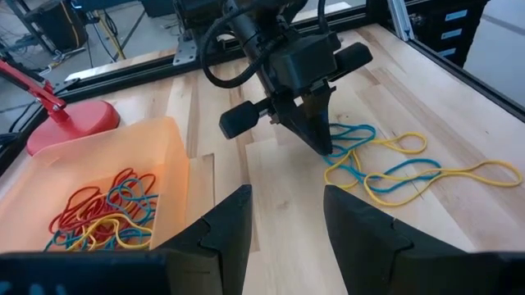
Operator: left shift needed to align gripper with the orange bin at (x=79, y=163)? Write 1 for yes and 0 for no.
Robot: 1
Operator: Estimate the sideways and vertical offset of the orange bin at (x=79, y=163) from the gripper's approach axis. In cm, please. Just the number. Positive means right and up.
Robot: -26.2, -8.3
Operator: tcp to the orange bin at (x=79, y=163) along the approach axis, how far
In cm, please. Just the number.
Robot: 23.1
